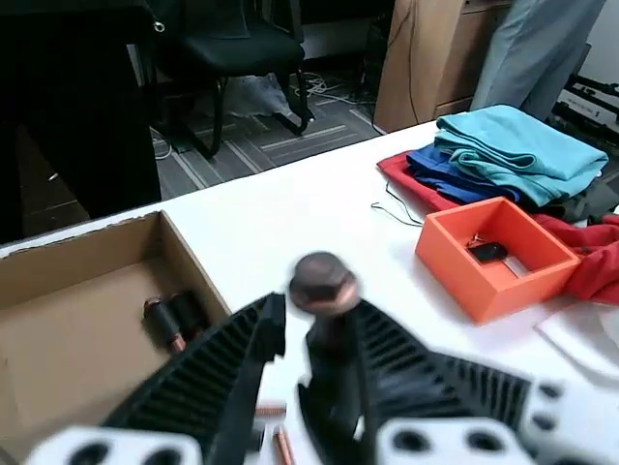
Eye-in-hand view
The camera is separated from the bolt by 0.120 m.
The bolt has a width of 0.020 m.
The range from the camera to the sleeve is 0.137 m.
